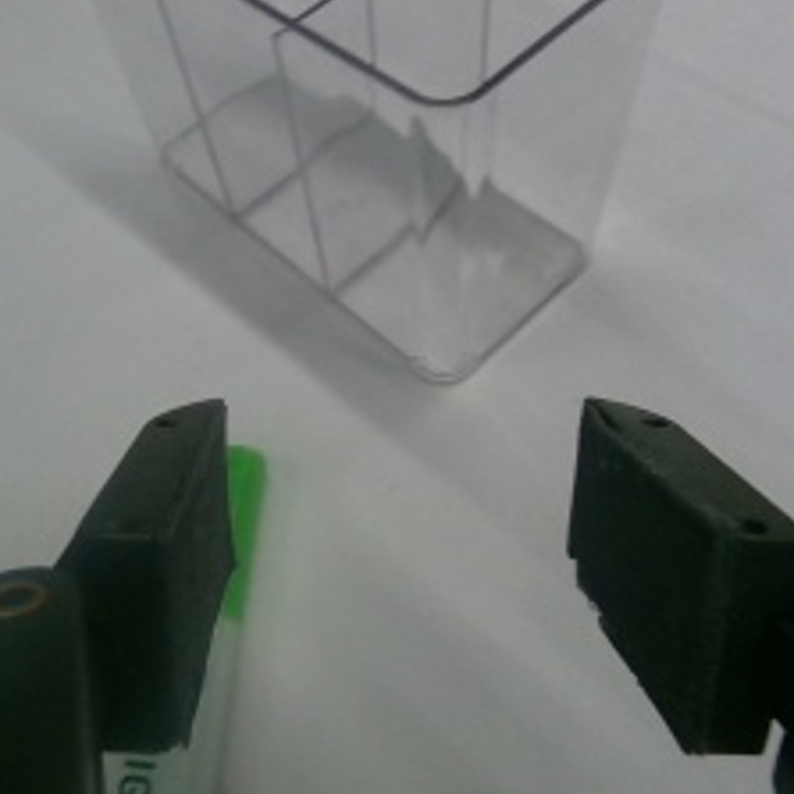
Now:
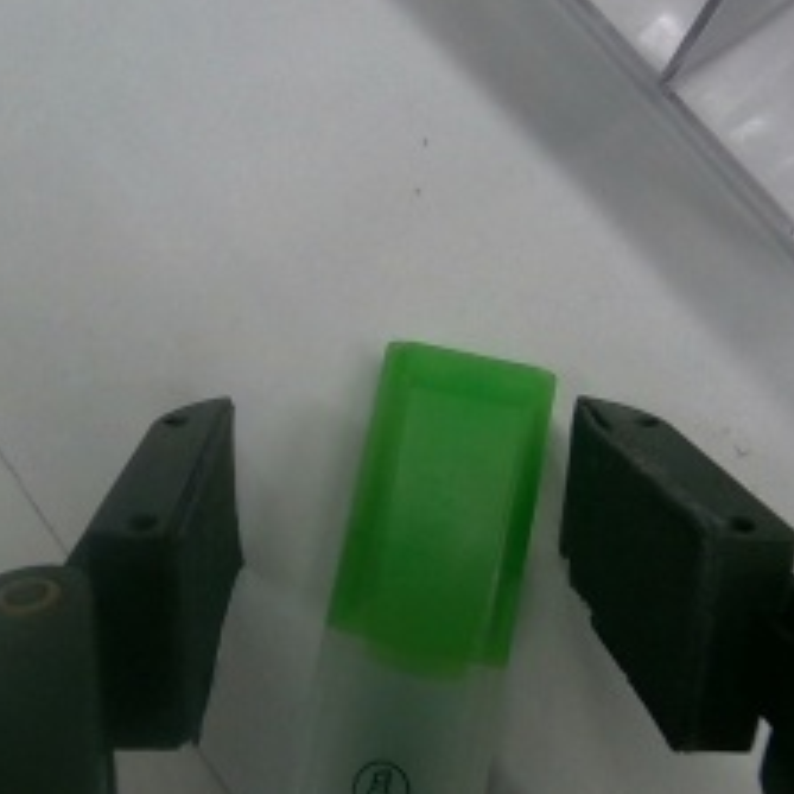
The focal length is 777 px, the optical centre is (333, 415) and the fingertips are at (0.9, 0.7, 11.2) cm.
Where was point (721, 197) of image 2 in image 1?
[370, 350]
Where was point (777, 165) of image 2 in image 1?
[402, 328]
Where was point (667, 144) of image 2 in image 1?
[338, 326]
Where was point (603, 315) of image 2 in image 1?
[307, 423]
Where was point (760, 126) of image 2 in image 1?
[390, 309]
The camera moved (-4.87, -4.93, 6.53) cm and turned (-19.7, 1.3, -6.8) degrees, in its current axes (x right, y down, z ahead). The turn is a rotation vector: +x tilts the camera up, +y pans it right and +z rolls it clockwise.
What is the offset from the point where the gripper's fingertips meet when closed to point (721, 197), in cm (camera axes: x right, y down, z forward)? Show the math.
Match in image 1: (370, 350)
Lens distortion: small
Corrected for the turn = (370, 350) rotated by (19.7, -1.3, 6.8) degrees = (380, 67)
Shift in x = 380 - 721 = -341 px
Pixels from centre = 380 - 333 = 47 px
Depth = (focal length * move right - pixels from centre * move ahead) / shift = (777 * (-4.87) - 47 * 6.53) / (-341) = (-3783.99 - 306.91) / (-341) = -4090.9 / (-341) = 12.0 cm
Right of the camera = (x - centre x) * depth / focal length = (721 - 333) * 12.0 / 777 = 6.0 cm
Down from the camera = (y - centre y) * depth / focal length = (197 - 415) * 12.0 / 777 = -3.4 cm
Offset = (right, down, depth) - fingertips = (6.0, -3.4, 12.0) - (0.9, 0.7, 11.2) = (5.1, -4.1, 0.8) cm
Between the fingers? no
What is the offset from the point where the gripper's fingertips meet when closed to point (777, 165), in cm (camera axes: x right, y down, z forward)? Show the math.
Match in image 1: (402, 328)
Lens distortion: small
Corrected for the turn = (402, 328) rotated by (19.7, -1.3, 6.8) degrees = (418, 45)
Shift in x = 418 - 777 = -359 px
Pixels from centre = 418 - 333 = 85 px
Depth = (focal length * move right - pixels from centre * move ahead) / shift = (777 * (-4.87) - 85 * 6.53) / (-359) = (-3783.99 - 555.05) / (-359) = -4339.04 / (-359) = 12.1 cm
Right of the camera = (x - centre x) * depth / focal length = (777 - 333) * 12.1 / 777 = 6.9 cm
Down from the camera = (y - centre y) * depth / focal length = (165 - 415) * 12.1 / 777 = -3.9 cm
Offset = (right, down, depth) - fingertips = (6.9, -3.9, 12.1) - (0.9, 0.7, 11.2) = (6.0, -4.6, 0.9) cm
Between the fingers? no
